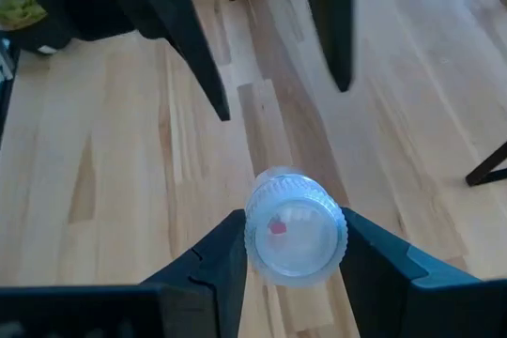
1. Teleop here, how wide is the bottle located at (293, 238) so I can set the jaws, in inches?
1.2 inches
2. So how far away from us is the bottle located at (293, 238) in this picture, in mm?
90 millimeters
